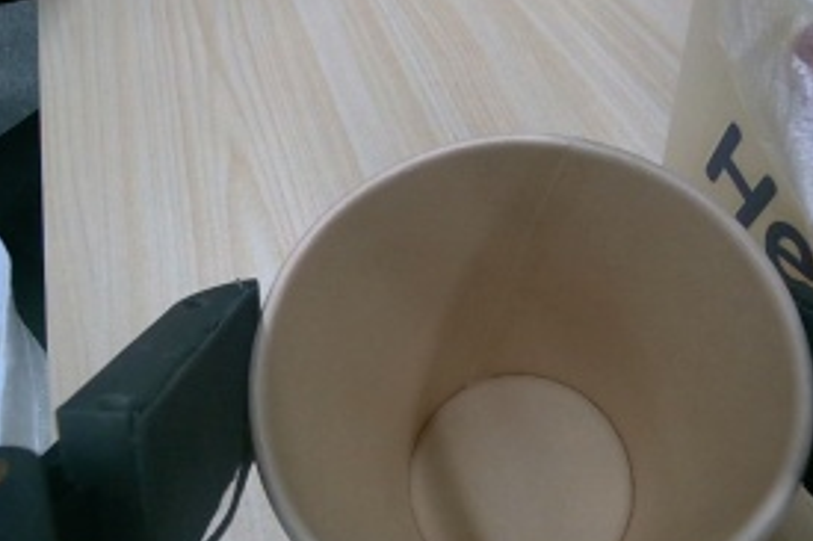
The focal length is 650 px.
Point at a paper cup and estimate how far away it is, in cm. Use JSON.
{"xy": [533, 382], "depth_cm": 16.6}
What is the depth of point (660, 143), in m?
0.210
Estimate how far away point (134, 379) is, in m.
0.068
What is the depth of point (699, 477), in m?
0.099
